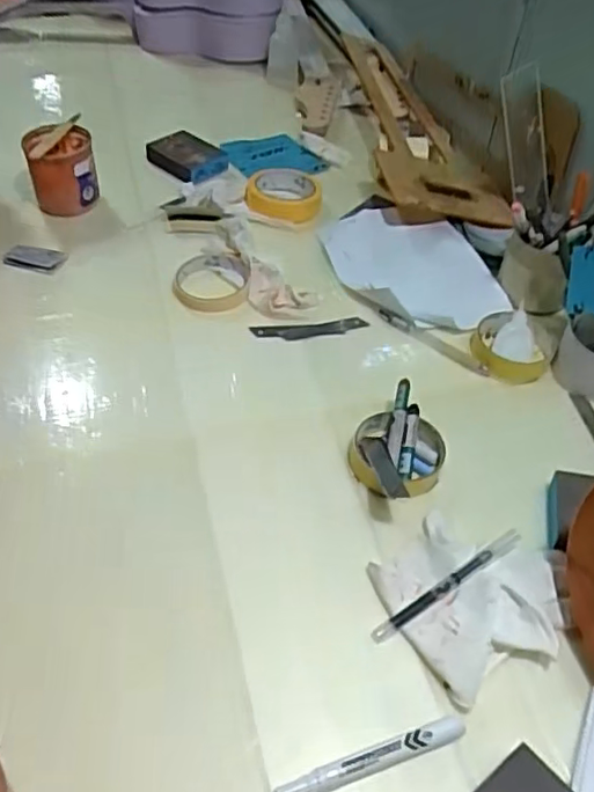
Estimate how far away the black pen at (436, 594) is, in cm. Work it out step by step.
Edge pixels: (371, 639), (518, 534)
Actual size parallel to the image plane ≈ 13.7 cm
Size in pixels = √((518 − 371)² + (639 − 534)²) = 181 px
Focal length ≈ 690 px
Distance = focal length × actual size / size in pixels = 690 × 13.7 / 181 = 52.2 cm
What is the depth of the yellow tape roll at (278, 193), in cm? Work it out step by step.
Edge pixels: (244, 197), (321, 197)
Actual size parallel to the image plane ≈ 10.2 cm
Size in pixels = 321 − 244 = 77 px
Distance = focal length × actual size / size in pixels = 690 × 10.2 / 77 = 91.4 cm
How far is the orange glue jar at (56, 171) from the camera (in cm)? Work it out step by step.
Edge pixels: (52, 125), (52, 216)
Actual size parallel to the image plane ≈ 11.5 cm
Size in pixels = 216 − 125 = 91 px
Distance = focal length × actual size / size in pixels = 690 × 11.5 / 91 = 87.2 cm
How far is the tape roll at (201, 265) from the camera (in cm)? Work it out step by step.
Edge pixels: (172, 283), (249, 283)
Actual size parallel to the image plane ≈ 8.7 cm
Size in pixels = 249 − 172 = 77 px
Distance = focal length × actual size / size in pixels = 690 × 8.7 / 77 = 78.0 cm
